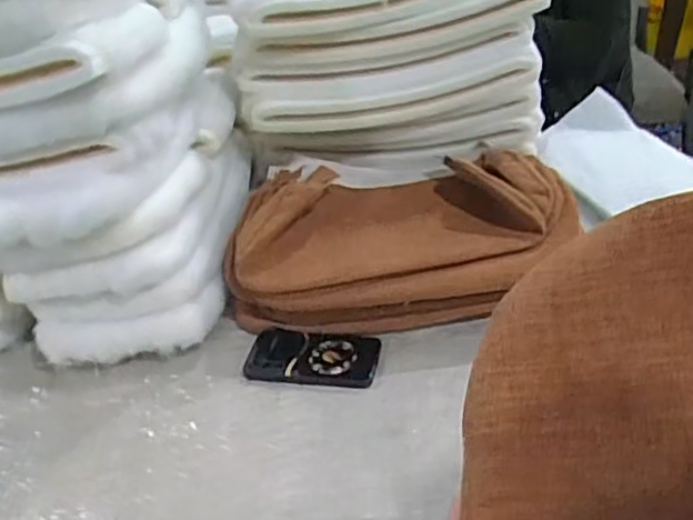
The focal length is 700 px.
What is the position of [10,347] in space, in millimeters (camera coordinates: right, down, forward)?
(-451, 117, 988)

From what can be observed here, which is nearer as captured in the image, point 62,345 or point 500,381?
point 500,381

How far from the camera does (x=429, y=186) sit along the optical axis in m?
1.084

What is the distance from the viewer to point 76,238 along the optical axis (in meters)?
0.821

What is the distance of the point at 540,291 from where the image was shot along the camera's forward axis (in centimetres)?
30.6

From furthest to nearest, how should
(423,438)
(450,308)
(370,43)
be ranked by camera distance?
(370,43) > (450,308) > (423,438)

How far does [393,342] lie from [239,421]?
0.215 metres

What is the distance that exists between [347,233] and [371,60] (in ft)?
0.902

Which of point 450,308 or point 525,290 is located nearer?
point 525,290

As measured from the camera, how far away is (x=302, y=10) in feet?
3.258

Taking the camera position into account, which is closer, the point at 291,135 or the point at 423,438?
the point at 423,438

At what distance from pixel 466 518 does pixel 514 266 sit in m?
0.630

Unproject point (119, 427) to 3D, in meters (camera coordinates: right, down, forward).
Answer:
(-0.271, 0.200, 0.873)

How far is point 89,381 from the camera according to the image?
0.934 meters

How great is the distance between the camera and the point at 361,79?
106.9 centimetres

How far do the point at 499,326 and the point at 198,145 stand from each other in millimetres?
790

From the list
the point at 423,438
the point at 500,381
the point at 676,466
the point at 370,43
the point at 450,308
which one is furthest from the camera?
the point at 370,43

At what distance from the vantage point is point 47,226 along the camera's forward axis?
2.649 feet

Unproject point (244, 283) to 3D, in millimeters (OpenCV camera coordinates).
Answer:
(-127, 30, 902)

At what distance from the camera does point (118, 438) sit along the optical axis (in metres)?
0.861

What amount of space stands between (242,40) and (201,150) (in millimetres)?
168

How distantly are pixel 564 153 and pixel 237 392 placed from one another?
98.0cm

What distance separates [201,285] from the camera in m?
0.961
